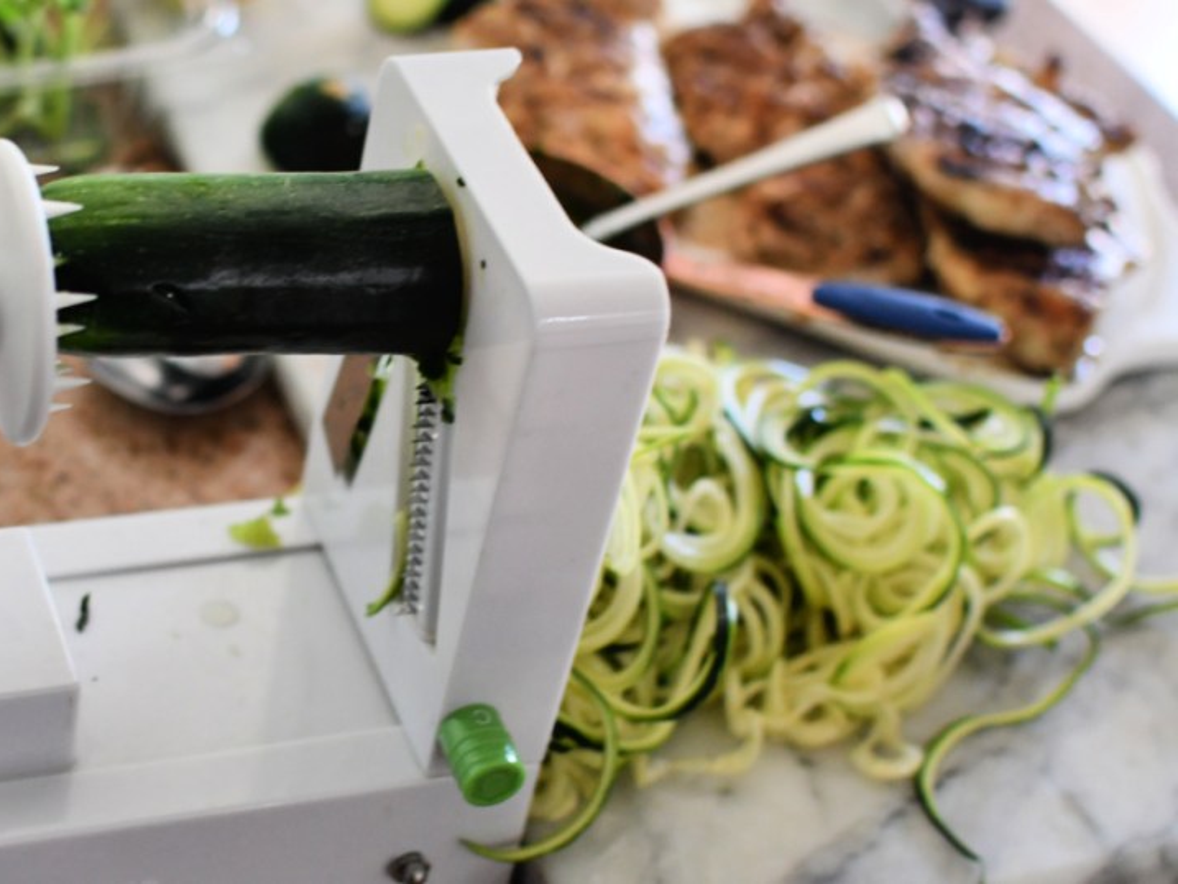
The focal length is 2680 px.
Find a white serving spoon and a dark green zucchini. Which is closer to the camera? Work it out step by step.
White serving spoon: at (764, 161), depth ≈ 101.4 cm
Dark green zucchini: at (260, 265), depth ≈ 67.7 cm
Depths: 67.7 < 101.4
Closer: dark green zucchini
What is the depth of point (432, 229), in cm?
68.9
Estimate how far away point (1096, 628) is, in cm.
90.2
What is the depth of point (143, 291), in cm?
67.0
